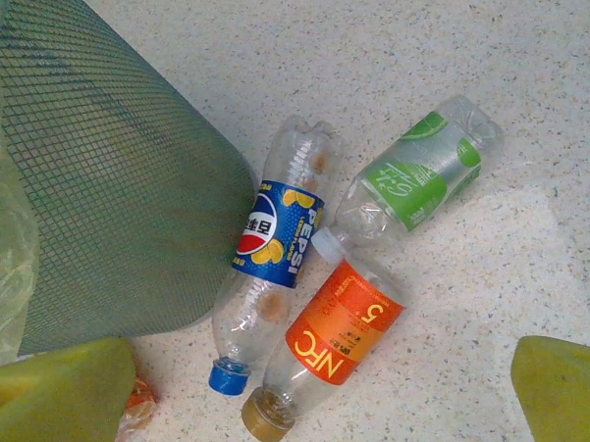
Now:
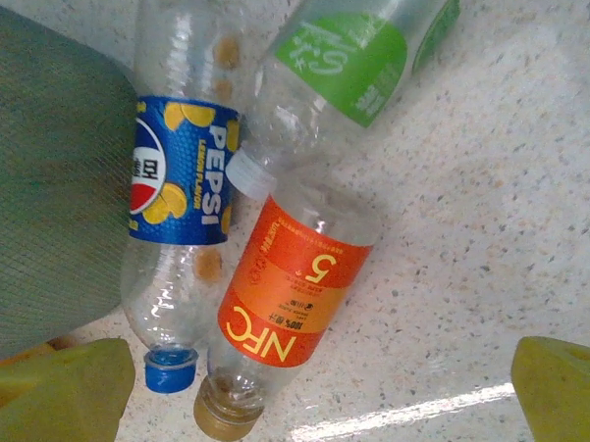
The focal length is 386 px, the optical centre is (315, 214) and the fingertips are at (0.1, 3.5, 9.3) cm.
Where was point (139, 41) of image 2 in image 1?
[277, 147]
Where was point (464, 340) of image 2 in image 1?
[455, 393]
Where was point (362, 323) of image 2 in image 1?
[381, 369]
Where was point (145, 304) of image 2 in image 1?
[228, 321]
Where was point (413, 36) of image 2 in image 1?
[451, 185]
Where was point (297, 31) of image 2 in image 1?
[383, 167]
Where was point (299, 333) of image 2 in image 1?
[346, 358]
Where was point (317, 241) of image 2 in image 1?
[375, 294]
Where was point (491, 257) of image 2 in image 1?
[480, 334]
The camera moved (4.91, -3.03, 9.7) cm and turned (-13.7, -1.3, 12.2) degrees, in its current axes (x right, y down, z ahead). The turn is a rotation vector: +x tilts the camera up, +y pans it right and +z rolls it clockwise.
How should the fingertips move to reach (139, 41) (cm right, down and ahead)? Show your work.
In image 1: (277, 147)
Lens distortion: small
Without the rotation = (277, 147) rotated by (13.7, 1.3, -12.2) degrees = (259, 56)
Shift in x = 259 - 139 = 120 px
Pixels from centre = 259 - 315 = -56 px
Depth = (focal length * move right - pixels from centre * move ahead) / shift = (386 * 4.91 - (-56) * 9.7) / 120 = (1895.26 - (-543.2)) / 120 = 2438.46 / 120 = 20.3 cm
Right of the camera ≈ -9.4 cm
Down from the camera ≈ -9.2 cm
From the fingertips = (right, down, depth) - fingertips = (-9.4, -9.2, 20.3) - (0.1, 3.5, 9.3) = (-9.5, -12.7, 11.0) cm
Would closing now pinch that exact spot? no
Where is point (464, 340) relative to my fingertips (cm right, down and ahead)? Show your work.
In image 1: (455, 393)
Lens distortion: small
Without the rotation = (455, 393) rotated by (13.7, 1.3, -12.2) degrees = (478, 260)
Shift in y = 260 - 340 = -80 px
Pixels from centre = 260 - 214 = 46 px
Depth = (focal length * move down - pixels from centre * move ahead) / shift = (386 * (-3.03) - 46 * 9.7) / (-80) = (-1169.58 - 446.2) / (-80) = -1615.78 / (-80) = 20.2 cm
Right of the camera = (x - centre x) * depth / focal length = (464 - 315) * 20.2 / 386 = 7.8 cm
Down from the camera = (y - centre y) * depth / focal length = (340 - 214) * 20.2 / 386 = 6.6 cm
From the fingertips = (right, down, depth) - fingertips = (7.8, 6.6, 20.2) - (0.1, 3.5, 9.3) = (7.7, 3.1, 10.9) cm
Would closing now pinch that exact spot? no
